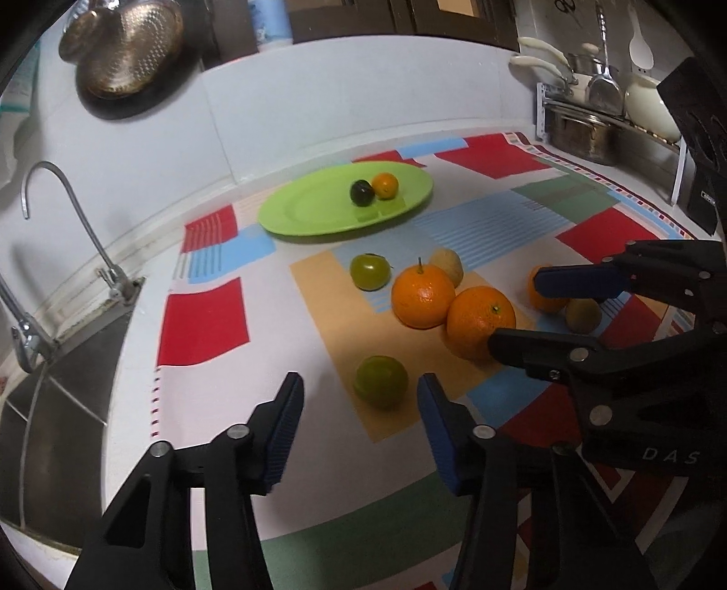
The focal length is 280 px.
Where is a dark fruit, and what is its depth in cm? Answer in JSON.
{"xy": [362, 192], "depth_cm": 29.0}
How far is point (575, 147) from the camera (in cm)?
41.3
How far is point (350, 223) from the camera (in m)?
0.26
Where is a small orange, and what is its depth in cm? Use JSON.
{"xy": [385, 184], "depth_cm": 29.2}
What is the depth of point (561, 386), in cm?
12.4
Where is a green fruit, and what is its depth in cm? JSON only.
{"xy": [380, 381], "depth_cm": 12.9}
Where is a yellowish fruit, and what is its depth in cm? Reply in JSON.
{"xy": [583, 315], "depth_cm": 13.3}
